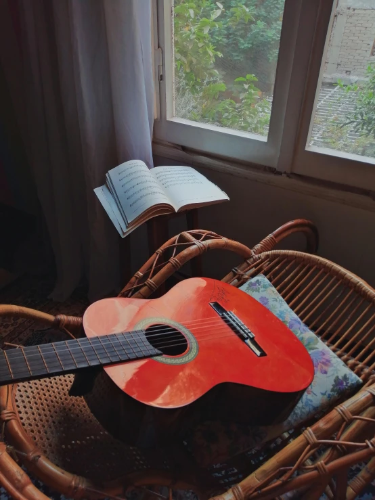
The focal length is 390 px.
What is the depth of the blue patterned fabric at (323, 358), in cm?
77.9
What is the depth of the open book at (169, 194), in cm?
112.4
